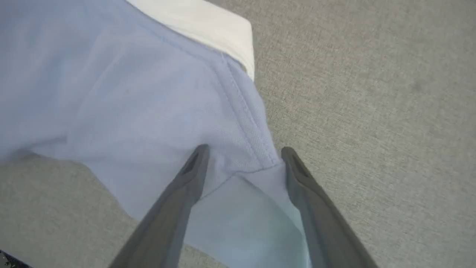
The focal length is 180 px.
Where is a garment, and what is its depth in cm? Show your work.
Pixel: (121, 94)
Edges: (121, 205), (196, 42)
Size in pixels = √((196 − 121)² + (205 − 42)²) = 179 px
Physical size ≈ 12.4 cm
Depth = focal length × physical size / size in pixels = 180 × 12.4 / 179 = 12.5 cm
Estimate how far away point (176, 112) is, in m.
0.121
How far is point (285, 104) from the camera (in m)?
0.130
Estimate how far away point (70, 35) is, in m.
0.126
